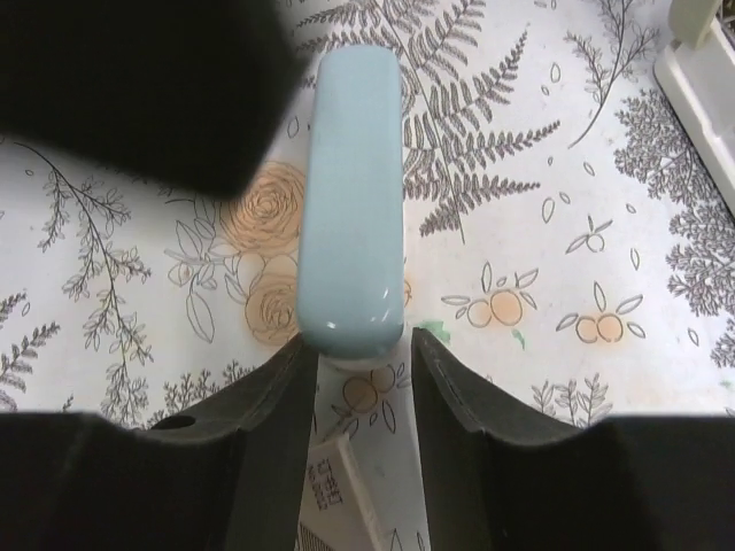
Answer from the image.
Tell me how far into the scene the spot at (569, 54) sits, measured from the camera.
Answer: Roughly 7.2 inches.
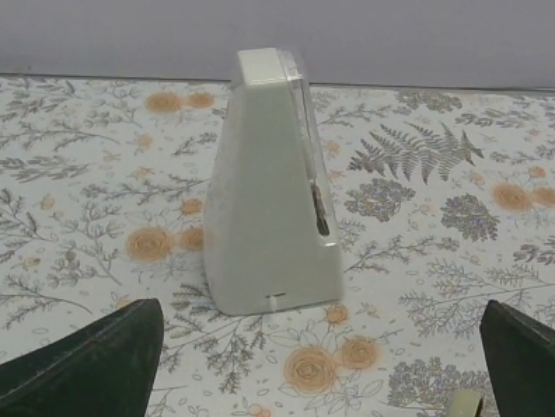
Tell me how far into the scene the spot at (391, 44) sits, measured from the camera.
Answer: Roughly 26.1 inches.
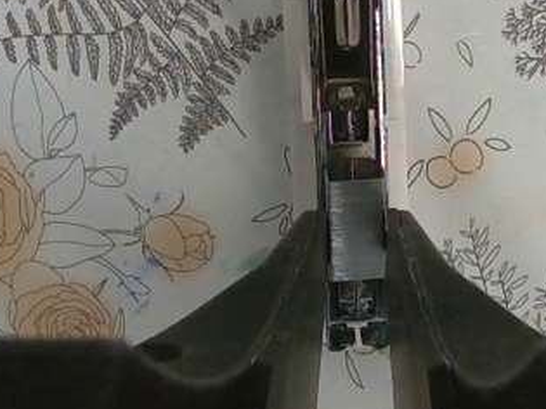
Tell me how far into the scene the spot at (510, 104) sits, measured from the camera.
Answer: Roughly 6.9 inches.
